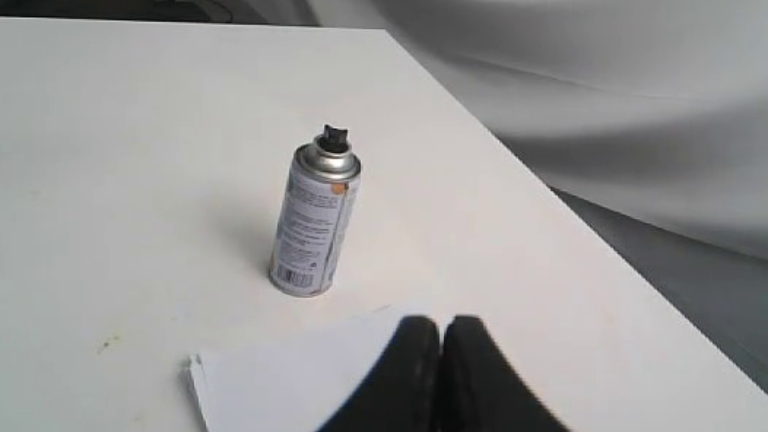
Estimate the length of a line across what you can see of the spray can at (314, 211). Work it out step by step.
Physical size: about 5.4 cm
Opposite edges: (284, 204), (348, 219)
Size in pixels = sqrt((348 - 284)^2 + (219 - 204)^2) = 66 px
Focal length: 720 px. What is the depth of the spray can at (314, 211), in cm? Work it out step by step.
Depth = focal length * physical size / size in pixels = 720 * 5.4 / 66 = 58.9 cm
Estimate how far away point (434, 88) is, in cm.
106.2
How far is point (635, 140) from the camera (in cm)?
108.9
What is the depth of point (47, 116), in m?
0.752
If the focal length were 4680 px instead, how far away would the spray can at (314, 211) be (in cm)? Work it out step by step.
Depth = focal length * physical size / size in pixels = 4680 * 5.4 / 66 = 382.9 cm
